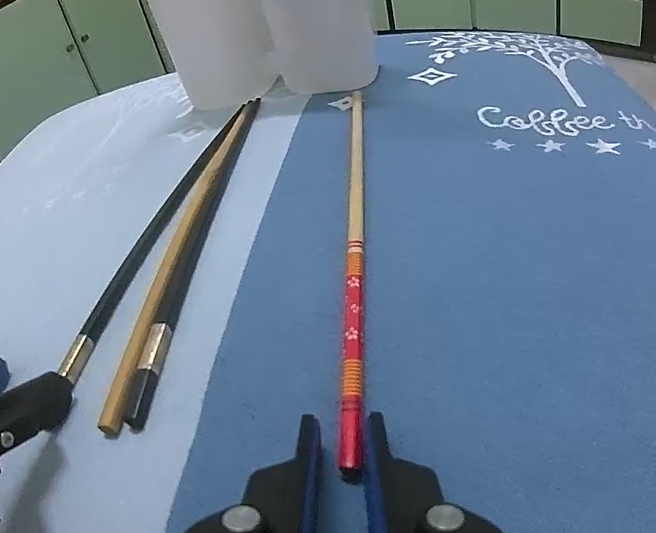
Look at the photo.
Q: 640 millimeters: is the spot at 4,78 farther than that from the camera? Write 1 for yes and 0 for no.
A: 1
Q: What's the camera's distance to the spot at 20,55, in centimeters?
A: Roughly 120.3 centimeters.
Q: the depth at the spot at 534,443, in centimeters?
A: The depth is 11.1 centimeters.
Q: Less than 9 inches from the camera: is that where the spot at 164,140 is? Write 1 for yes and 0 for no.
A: 0
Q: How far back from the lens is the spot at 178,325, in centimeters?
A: Looks like 17.0 centimeters.
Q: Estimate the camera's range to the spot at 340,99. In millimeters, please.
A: Looks like 289 millimeters.
